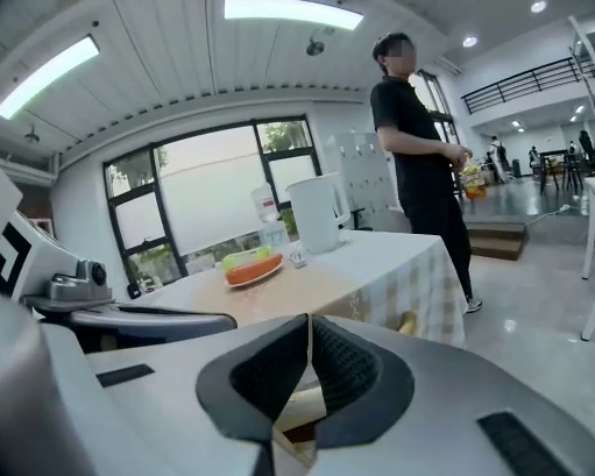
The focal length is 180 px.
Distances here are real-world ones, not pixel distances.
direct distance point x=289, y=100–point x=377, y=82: 1.7 m
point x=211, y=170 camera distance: 2.5 m
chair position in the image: x=408, y=320
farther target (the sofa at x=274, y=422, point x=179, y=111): not in view
